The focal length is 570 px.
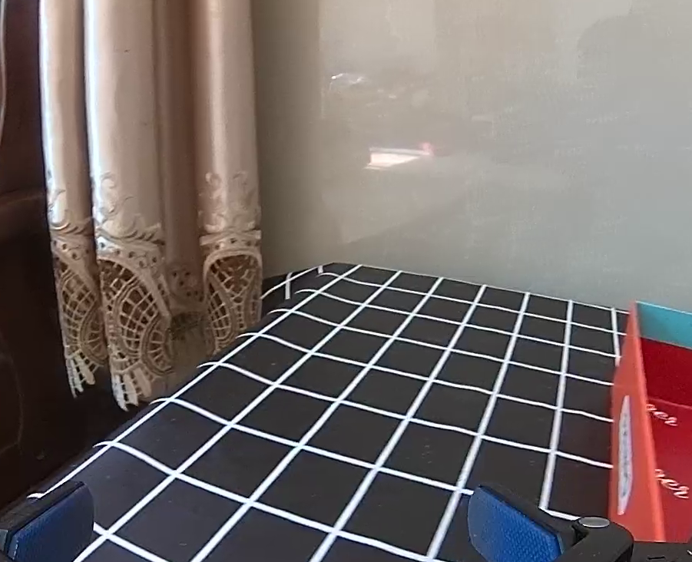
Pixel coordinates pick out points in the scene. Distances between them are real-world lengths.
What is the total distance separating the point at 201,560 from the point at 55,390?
501 mm

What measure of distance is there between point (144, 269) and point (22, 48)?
0.312 metres

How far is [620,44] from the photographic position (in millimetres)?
449

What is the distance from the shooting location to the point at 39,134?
0.570 m

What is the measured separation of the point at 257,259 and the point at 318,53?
224mm

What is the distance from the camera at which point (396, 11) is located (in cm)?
51.8

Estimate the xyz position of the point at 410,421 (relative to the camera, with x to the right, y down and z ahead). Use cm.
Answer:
(3.5, 7.3, 29.3)

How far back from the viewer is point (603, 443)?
0.276 meters

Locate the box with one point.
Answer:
(630, 433)

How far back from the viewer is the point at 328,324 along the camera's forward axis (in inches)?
16.10

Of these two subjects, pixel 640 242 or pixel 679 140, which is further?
pixel 640 242

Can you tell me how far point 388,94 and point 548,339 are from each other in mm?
287

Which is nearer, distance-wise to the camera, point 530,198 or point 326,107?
point 530,198

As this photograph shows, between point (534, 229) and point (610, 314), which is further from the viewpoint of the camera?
point (534, 229)

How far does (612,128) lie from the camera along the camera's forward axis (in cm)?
47.4

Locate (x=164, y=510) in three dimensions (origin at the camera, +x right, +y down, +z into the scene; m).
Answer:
(-0.074, 0.094, 0.215)

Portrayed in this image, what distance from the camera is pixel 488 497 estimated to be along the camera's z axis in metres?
0.123

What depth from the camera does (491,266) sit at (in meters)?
0.552
